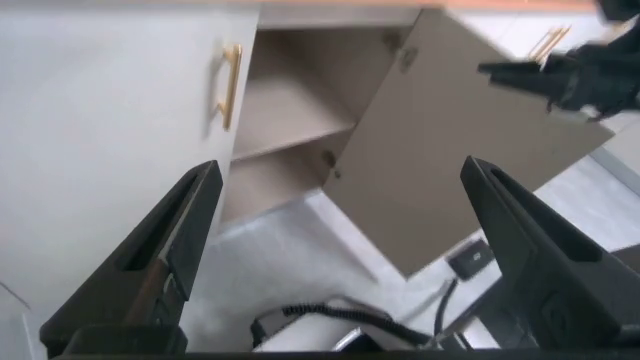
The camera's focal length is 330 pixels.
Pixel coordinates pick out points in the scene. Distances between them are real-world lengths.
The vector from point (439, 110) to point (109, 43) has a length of 63.3 cm.
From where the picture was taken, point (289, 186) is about 107.5 cm away.
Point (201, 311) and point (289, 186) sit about 44.8 cm from each other.
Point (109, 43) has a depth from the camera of 32.3 cm.
